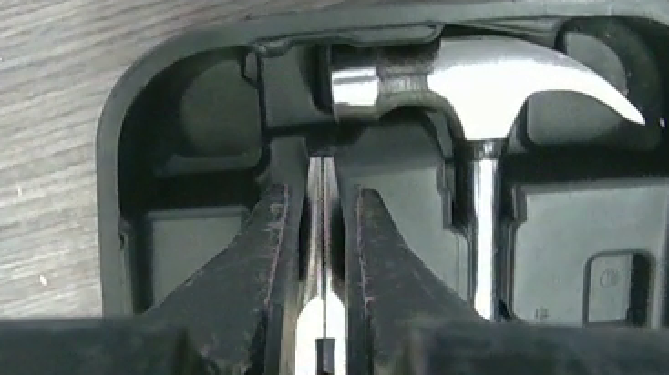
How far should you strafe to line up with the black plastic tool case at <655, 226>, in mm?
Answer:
Probably 85mm right.
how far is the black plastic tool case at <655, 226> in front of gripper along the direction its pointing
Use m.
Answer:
About 0.011m along the axis.
